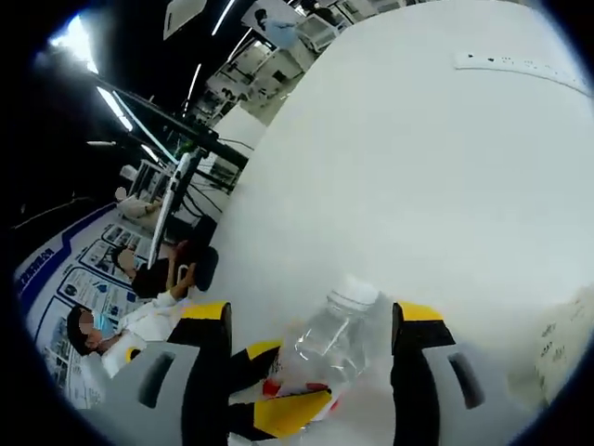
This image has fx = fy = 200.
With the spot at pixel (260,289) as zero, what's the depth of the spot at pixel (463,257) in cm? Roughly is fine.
approximately -14 cm
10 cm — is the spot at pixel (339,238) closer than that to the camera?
no
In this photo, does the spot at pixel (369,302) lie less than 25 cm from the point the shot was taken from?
yes
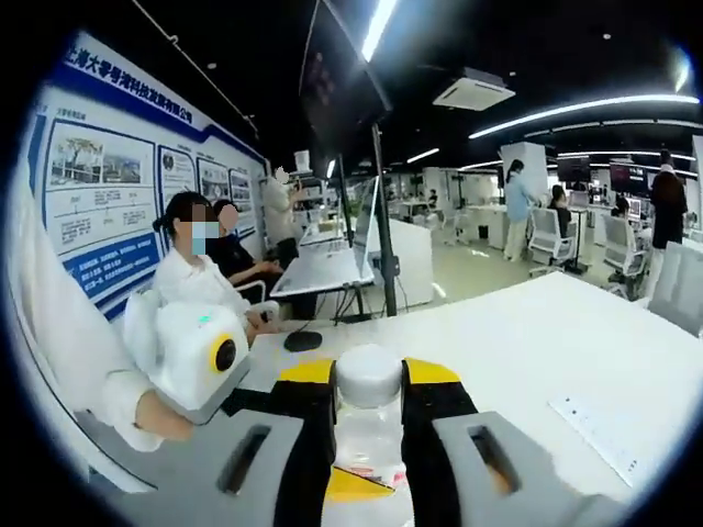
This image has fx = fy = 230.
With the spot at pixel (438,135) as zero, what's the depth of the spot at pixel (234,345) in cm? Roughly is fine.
approximately -445 cm
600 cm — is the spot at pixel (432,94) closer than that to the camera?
yes
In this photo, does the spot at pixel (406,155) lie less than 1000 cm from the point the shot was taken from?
yes
